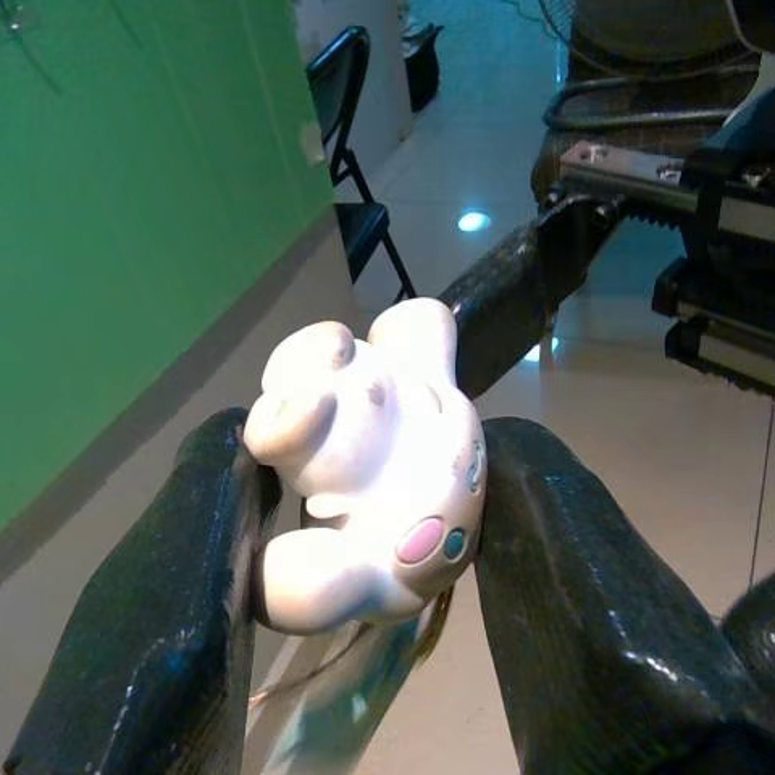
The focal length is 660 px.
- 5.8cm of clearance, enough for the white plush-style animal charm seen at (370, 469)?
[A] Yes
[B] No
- [A] Yes
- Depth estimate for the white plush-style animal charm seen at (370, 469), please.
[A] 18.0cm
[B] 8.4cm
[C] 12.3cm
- [B] 8.4cm
